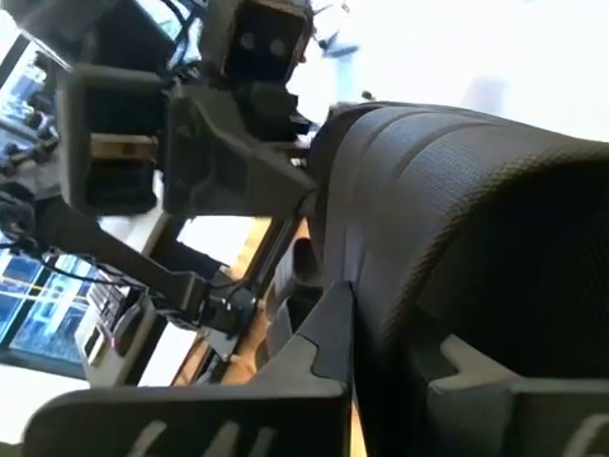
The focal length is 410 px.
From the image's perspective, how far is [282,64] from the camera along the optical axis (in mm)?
227

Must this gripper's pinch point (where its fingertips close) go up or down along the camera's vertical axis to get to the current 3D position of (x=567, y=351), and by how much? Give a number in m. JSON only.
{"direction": "down", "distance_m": 0.020}

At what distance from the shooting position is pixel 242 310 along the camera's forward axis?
76.9 cm

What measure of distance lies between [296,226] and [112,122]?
0.602 meters

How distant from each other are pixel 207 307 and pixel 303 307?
0.219 m

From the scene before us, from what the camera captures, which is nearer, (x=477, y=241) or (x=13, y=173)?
(x=477, y=241)

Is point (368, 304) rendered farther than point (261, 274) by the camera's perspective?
No

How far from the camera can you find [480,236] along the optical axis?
0.139 metres

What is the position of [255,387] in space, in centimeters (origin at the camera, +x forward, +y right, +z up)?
(3.7, -0.4, -1.4)

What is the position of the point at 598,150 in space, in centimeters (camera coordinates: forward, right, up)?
(7.1, 5.3, 1.4)

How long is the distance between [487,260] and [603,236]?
3.5 cm

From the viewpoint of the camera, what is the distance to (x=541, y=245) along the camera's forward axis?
0.430 ft

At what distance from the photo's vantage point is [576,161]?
0.226 ft

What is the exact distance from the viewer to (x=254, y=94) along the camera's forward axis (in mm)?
221

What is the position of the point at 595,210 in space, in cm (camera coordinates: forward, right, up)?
(11.7, 8.7, 0.5)

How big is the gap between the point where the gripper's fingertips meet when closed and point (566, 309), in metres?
0.071

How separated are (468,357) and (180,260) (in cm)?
104.8

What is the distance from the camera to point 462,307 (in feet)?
0.461

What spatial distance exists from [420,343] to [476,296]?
0.266ft

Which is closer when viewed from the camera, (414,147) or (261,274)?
(414,147)

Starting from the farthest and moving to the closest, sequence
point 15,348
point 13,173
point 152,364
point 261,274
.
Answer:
1. point 15,348
2. point 152,364
3. point 261,274
4. point 13,173

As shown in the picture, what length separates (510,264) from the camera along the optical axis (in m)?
0.137

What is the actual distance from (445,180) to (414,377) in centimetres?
3.6

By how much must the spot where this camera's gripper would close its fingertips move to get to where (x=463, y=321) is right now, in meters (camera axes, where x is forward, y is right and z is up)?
(0.032, 0.039, -0.014)

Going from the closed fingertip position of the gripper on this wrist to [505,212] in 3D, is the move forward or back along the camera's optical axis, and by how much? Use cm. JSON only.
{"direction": "forward", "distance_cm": 2.6}

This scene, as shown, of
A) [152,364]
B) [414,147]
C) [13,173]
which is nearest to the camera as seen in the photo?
[414,147]

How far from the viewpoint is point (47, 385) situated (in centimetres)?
315.5
